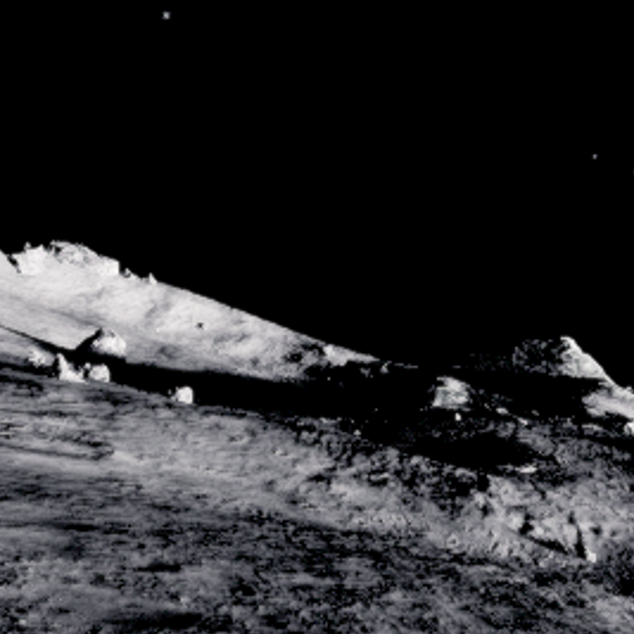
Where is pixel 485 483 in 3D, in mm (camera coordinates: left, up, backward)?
(-7317, -7451, -32966)

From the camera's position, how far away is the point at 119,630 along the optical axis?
6252 mm

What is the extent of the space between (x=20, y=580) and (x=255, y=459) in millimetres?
19843

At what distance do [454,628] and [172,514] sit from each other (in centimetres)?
621

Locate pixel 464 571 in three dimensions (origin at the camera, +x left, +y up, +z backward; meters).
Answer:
(-3.30, -5.81, -16.79)

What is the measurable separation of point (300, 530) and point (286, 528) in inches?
17.5

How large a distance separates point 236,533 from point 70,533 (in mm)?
4480

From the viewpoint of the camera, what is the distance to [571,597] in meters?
17.5

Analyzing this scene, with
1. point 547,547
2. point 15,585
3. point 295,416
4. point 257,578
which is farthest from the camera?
point 295,416

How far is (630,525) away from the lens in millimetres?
30655

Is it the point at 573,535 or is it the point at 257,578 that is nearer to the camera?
the point at 257,578

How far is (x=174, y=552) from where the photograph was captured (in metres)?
10.5

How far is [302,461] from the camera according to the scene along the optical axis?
92.5ft

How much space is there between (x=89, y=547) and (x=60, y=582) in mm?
2068

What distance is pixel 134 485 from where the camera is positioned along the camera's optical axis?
17.2 metres

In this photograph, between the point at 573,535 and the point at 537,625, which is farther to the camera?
the point at 573,535

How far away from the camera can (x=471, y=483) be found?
1259 inches

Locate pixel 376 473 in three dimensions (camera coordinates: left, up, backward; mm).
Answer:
(-2295, -6327, -29536)

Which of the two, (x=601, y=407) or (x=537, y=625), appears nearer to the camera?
(x=537, y=625)

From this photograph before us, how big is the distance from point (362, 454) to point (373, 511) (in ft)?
27.8

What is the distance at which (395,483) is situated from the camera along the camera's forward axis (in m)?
28.8

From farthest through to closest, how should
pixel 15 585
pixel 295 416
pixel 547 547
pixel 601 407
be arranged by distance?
pixel 601 407
pixel 295 416
pixel 547 547
pixel 15 585

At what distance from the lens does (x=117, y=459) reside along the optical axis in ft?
70.1
